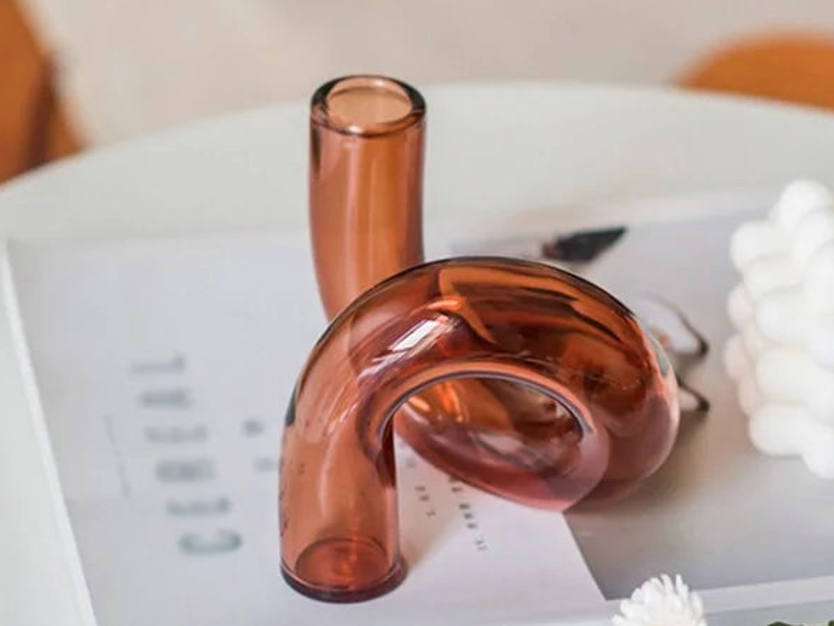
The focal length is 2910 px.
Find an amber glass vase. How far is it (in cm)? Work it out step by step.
Position in the image: (443, 362)
Endpoints: (328, 84), (511, 498)
Size in pixels = sqrt((511 - 328)^2 + (498 - 84)^2) = 453 px
Physical size ≈ 9.9 cm
Depth = focal length * physical size / size in pixels = 2910 * 9.9 / 453 = 63.6 cm
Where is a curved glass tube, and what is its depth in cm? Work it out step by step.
Position in the image: (394, 242)
Endpoints: (318, 88), (527, 502)
Size in pixels = sqrt((527 - 318)^2 + (502 - 88)^2) = 464 px
Physical size ≈ 10.8 cm
Depth = focal length * physical size / size in pixels = 2910 * 10.8 / 464 = 67.7 cm
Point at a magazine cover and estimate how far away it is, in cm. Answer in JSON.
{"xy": [470, 554], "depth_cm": 64.6}
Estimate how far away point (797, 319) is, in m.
0.673
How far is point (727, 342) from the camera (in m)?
0.719
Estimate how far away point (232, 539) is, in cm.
64.6
